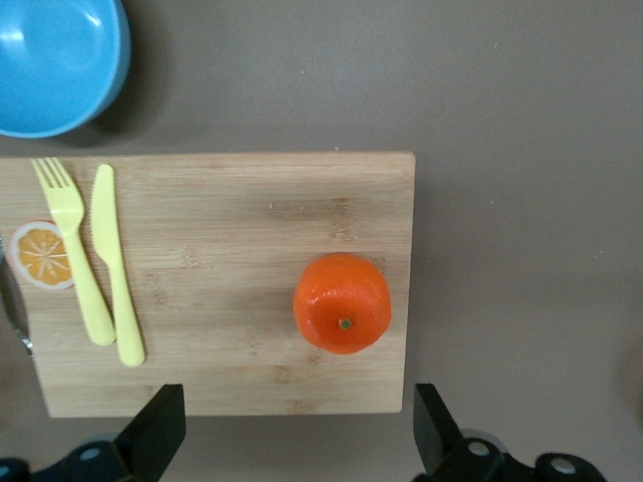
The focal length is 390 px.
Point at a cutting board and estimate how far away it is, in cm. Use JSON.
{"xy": [222, 230], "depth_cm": 30.8}
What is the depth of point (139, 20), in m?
0.275
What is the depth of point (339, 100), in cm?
29.5
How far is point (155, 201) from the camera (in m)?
0.300
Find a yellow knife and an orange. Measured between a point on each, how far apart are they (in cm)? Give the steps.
Yellow knife: at (105, 238), depth: about 30.4 cm
Orange: at (343, 298), depth: about 26.7 cm
Gap in the image plane: about 18.9 cm
Depth gap = 30.4 - 26.7 = 3.7 cm
Total distance = sqrt(gap in the image plane^2 + depth gap^2) = sqrt(18.9^2 + 3.7^2) = 19.3 cm
